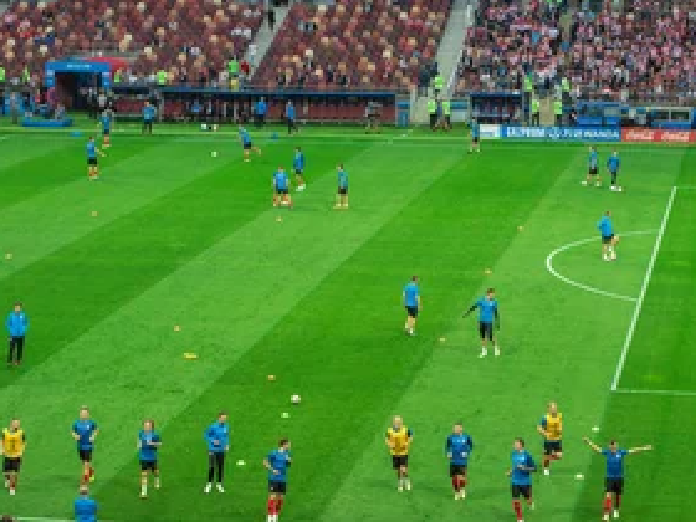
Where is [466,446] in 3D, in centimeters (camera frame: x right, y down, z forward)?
(182, 286, 3043)

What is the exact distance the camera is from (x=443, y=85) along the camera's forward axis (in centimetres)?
7292

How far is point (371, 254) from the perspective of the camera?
47369 mm

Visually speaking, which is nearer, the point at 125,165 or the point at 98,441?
the point at 98,441

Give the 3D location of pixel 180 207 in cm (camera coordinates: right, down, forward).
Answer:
(-452, -144, 5373)

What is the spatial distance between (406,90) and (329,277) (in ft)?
94.3

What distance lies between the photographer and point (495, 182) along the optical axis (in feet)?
192

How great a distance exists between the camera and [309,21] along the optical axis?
257 ft

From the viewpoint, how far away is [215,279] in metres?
44.7

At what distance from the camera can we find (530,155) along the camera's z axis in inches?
2535

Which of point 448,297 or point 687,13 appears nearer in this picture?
point 448,297

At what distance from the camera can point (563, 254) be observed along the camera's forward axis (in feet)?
156

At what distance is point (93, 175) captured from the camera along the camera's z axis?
58.7m

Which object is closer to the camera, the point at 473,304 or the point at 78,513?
the point at 78,513

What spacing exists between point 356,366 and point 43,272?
11.1 m

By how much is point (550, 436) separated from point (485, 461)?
156cm

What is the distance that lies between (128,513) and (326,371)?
7485 millimetres

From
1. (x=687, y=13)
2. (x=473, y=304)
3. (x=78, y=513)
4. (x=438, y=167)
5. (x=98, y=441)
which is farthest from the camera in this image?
(x=687, y=13)

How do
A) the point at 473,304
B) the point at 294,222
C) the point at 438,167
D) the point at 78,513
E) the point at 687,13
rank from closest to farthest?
1. the point at 78,513
2. the point at 473,304
3. the point at 294,222
4. the point at 438,167
5. the point at 687,13

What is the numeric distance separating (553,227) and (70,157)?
18718mm

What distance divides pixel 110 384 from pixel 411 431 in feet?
20.1

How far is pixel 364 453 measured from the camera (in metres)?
32.7

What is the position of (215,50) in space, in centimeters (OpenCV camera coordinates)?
(-509, -806, 7651)
